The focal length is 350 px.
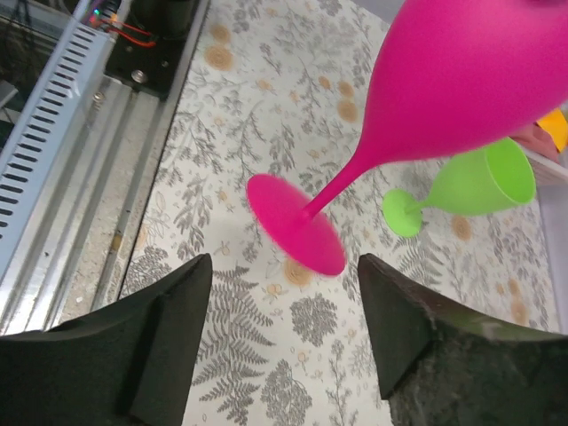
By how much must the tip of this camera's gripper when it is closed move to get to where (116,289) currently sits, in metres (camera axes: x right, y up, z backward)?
(-0.158, -0.049, -0.173)

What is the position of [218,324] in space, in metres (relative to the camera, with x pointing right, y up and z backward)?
(-0.070, -0.109, -0.354)

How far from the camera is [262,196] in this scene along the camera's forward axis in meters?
0.184

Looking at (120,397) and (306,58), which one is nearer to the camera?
(120,397)

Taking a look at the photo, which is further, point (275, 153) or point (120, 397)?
point (275, 153)

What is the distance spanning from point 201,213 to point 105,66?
0.190 m

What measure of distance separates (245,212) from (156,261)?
0.112 m

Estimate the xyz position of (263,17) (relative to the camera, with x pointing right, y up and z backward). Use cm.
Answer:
(-3.5, 29.4, -50.7)

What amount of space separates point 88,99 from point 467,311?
402 mm

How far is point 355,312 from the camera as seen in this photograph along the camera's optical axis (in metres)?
0.429

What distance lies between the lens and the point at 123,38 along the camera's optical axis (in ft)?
1.282

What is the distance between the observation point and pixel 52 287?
0.300 metres

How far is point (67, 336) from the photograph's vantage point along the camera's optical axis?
0.062 metres

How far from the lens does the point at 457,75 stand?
12.8cm

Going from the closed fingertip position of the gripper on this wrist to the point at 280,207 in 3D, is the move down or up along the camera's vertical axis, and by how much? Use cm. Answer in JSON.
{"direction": "up", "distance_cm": 2.4}

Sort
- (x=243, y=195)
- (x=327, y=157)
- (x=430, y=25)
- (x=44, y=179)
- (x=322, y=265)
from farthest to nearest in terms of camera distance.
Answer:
1. (x=327, y=157)
2. (x=243, y=195)
3. (x=44, y=179)
4. (x=322, y=265)
5. (x=430, y=25)

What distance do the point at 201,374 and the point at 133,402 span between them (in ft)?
0.930

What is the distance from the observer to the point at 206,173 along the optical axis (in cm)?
39.6

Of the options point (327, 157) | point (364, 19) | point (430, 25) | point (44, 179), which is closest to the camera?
point (430, 25)

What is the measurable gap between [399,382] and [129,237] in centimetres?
30.6

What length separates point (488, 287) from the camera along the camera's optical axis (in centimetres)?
55.2

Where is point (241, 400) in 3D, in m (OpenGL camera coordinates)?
(-0.045, -0.182, -0.342)

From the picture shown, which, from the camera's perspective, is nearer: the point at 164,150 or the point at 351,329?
the point at 164,150

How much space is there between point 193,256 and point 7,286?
15.6cm

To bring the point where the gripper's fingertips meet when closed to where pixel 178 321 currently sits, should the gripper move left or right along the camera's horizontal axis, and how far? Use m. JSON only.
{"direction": "left", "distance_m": 0.033}

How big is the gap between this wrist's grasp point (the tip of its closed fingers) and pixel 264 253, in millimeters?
252

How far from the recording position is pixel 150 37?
40.3cm
